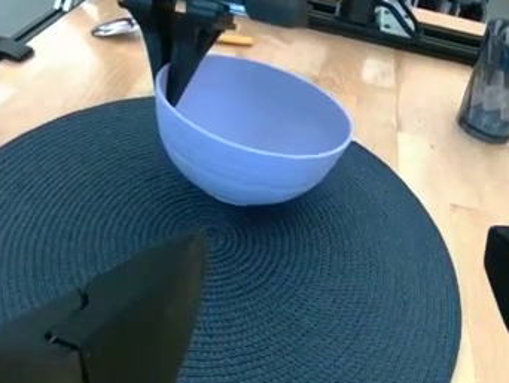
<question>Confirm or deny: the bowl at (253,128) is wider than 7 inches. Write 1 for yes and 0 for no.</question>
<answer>0</answer>
